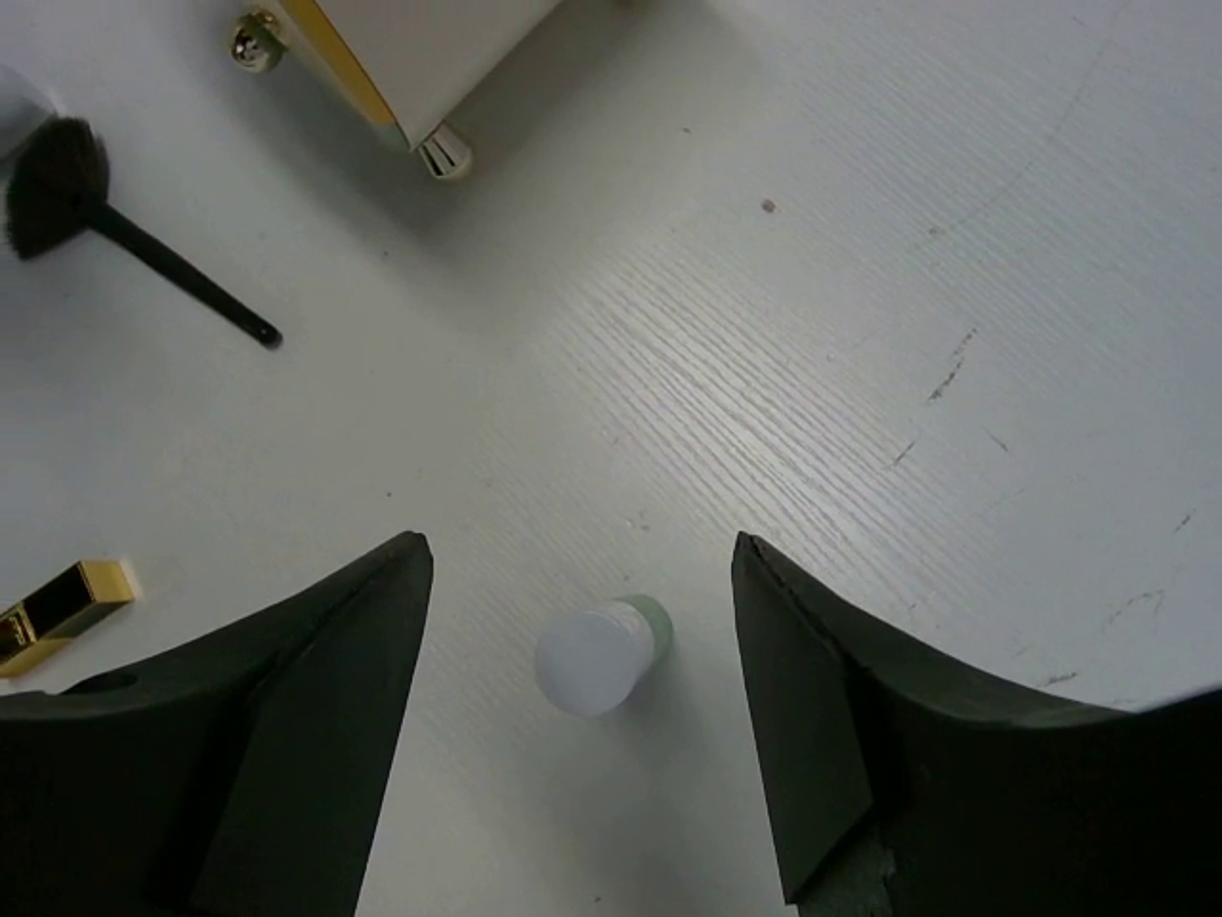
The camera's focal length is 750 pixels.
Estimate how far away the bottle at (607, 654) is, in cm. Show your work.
Physical size ≈ 2.7 cm
Edges: (568, 615), (637, 684)
Size in the image = √((637 - 568)² + (684 - 615)²) = 98 px
Depth = focal length × physical size / size in the image = 750 × 2.7 / 98 = 20.7 cm
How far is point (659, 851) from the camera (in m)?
0.311
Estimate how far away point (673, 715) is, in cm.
31.8
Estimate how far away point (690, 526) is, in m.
0.328
